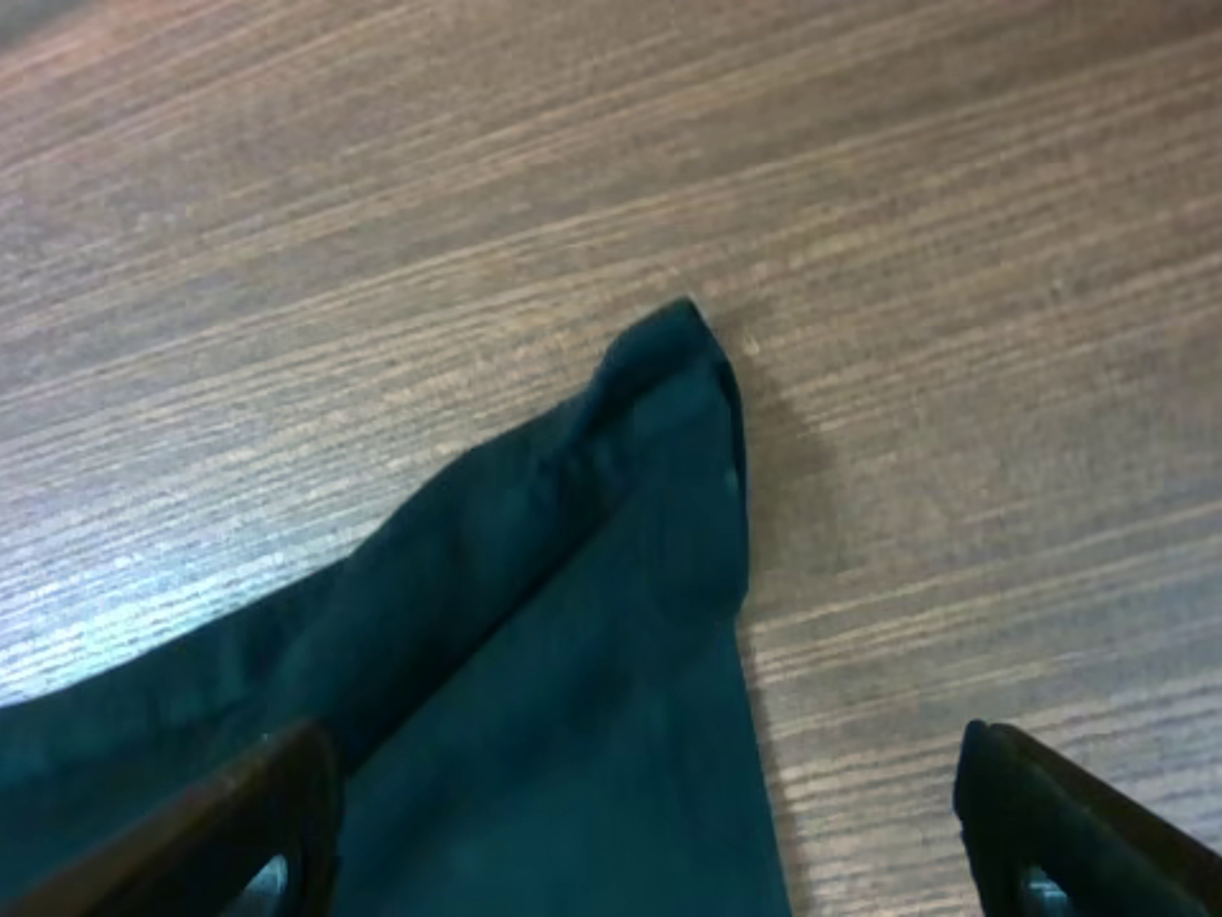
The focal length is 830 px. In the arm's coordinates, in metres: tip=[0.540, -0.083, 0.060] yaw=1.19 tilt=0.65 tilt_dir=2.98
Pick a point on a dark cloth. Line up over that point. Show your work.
Dark cloth: pixel (502, 653)
Where the gripper would land: (723, 705)
Offset right in the image ≈ -0.045 m
Offset up in the image ≈ 0.009 m
Image right, in the arm's axes = (cos(yaw), sin(yaw)) = (cos(1.19), sin(1.19)) = (0.372, 0.928)
Image up, in the arm's axes = (-sin(yaw), cos(yaw)) = (-0.928, 0.372)
Move = offset right · image right + offset up · image up = -0.045 · (0.372, 0.928) + 0.009 · (-0.928, 0.372) = (-0.025, -0.038) m
Target = tip + move = (0.540, -0.083) + (-0.025, -0.038) = (0.515, -0.121) m
Length of the move = √((-0.025)² + (-0.038)²) = 0.045 m
Already lined up (within 0.02 m)? 0.045 ≥ 0.02, so no
